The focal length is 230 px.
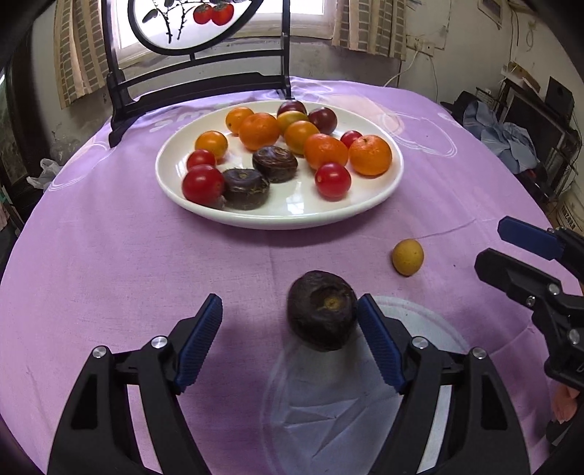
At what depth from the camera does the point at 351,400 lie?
0.332ft

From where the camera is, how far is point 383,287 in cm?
14.7

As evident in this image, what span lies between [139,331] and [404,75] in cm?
130.7

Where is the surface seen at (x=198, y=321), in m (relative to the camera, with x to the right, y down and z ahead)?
(-0.039, 0.035, 0.087)

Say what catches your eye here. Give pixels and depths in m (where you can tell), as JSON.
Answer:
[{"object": "black-framed round screen", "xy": [197, 84], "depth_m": 0.325}, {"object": "white plate", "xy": [277, 219], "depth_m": 0.134}, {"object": "small yellow fruit", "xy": [408, 256], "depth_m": 0.142}, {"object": "dark brown water chestnut", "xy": [323, 311]}, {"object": "purple tablecloth", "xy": [109, 255], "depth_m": 0.153}]

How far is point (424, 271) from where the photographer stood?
15.5 cm

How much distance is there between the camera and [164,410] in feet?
0.138

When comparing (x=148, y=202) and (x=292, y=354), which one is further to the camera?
(x=148, y=202)

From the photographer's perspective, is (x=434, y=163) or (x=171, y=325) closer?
(x=171, y=325)

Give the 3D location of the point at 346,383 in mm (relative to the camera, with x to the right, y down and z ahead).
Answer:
(33, 82, 108)

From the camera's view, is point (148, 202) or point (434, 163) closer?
point (148, 202)

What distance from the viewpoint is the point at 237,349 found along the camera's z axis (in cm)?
12.0

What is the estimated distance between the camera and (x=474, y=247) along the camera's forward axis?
0.556 feet

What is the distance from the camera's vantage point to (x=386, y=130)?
0.297 meters

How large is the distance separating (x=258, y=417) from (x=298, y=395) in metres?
0.027

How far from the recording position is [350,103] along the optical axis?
0.350 metres

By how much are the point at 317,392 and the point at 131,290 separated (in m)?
0.146

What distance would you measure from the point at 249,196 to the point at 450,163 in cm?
29.7
